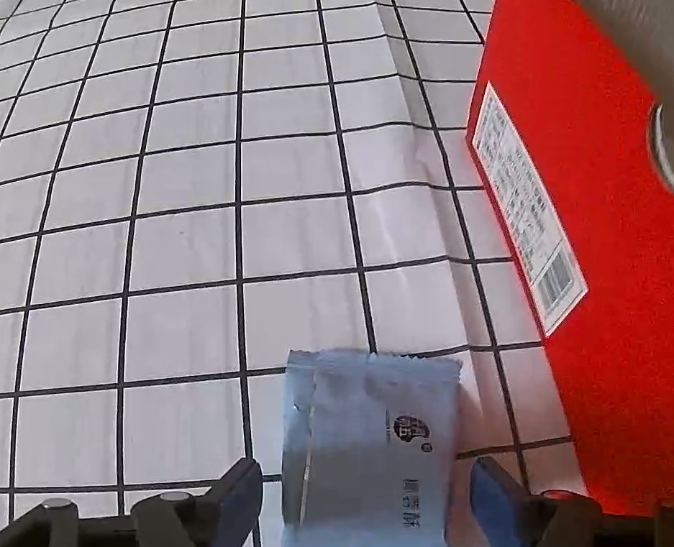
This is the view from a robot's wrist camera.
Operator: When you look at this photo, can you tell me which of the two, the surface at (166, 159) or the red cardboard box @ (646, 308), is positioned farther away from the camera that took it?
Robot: surface at (166, 159)
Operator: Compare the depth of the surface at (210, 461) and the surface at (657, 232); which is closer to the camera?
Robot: surface at (657, 232)
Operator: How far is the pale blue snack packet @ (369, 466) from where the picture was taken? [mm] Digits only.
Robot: 137
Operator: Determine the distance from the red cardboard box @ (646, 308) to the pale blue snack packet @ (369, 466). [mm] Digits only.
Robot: 86
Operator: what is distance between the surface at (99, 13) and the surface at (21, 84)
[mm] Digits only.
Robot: 80
